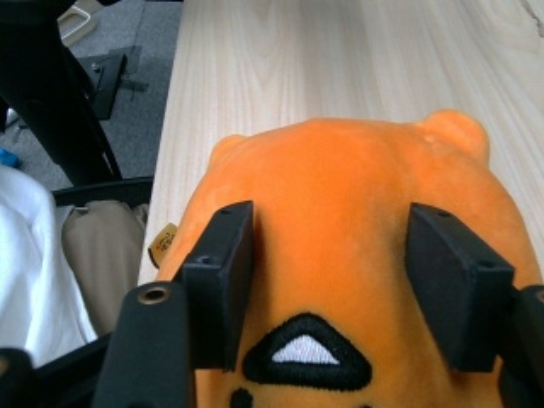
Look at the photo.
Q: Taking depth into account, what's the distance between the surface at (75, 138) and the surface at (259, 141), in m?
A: around 0.412 metres
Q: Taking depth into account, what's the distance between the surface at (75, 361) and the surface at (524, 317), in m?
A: around 0.076 metres
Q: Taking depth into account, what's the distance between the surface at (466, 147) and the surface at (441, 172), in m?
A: around 0.019 metres
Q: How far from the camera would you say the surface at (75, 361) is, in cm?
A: around 6.4 centimetres
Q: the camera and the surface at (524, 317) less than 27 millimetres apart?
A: no
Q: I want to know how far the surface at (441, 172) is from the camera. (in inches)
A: around 3.8 inches
